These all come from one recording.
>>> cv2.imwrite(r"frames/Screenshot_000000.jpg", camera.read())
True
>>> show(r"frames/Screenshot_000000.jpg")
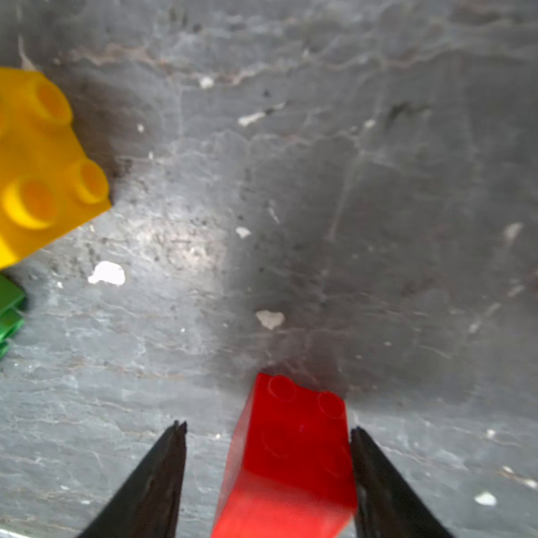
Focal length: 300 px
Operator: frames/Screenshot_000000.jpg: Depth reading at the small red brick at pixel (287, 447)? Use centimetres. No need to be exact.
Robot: 9 cm
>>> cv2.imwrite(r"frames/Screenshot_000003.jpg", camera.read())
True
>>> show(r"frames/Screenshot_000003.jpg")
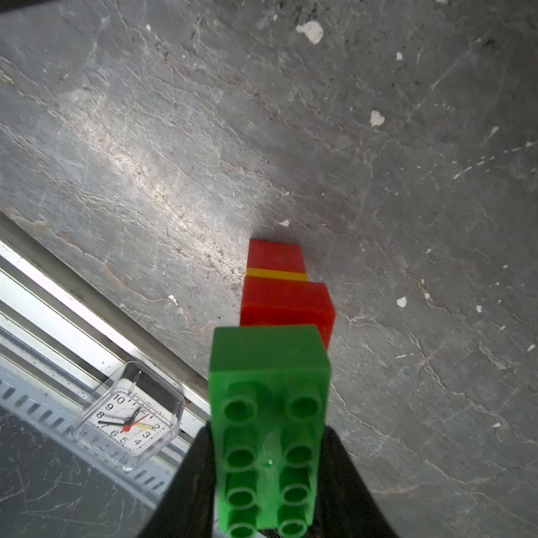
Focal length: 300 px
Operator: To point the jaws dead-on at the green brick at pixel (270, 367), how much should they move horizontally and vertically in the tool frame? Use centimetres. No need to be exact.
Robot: left: 0 cm; up: 3 cm
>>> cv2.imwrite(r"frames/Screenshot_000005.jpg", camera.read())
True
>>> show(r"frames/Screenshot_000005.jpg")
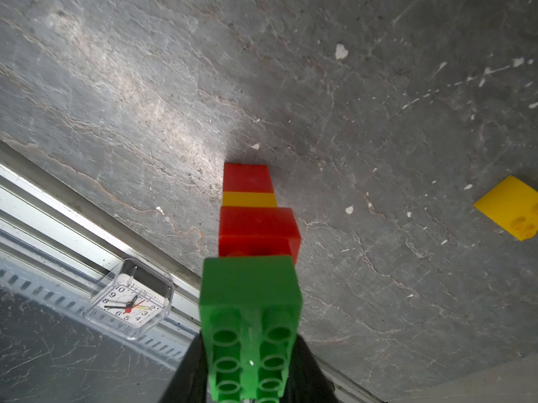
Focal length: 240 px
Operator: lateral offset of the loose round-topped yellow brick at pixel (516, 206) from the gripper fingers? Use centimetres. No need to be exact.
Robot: right: 21 cm
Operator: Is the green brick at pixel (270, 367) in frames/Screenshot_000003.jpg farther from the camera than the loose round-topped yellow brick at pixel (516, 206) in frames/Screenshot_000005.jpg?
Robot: no
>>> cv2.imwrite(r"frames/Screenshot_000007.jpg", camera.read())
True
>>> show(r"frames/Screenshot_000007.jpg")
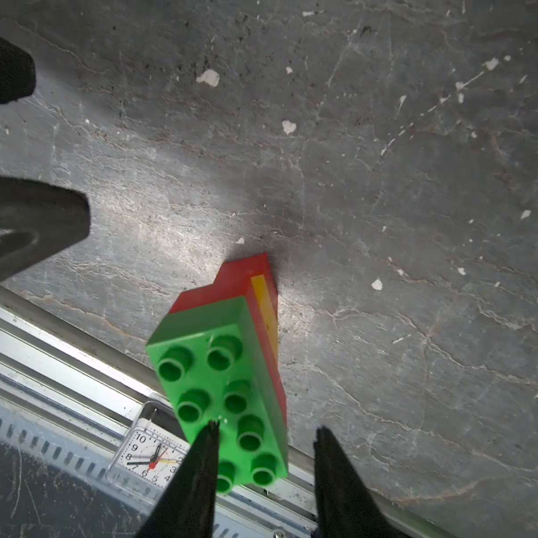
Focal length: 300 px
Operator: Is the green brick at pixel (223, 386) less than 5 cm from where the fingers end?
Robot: yes
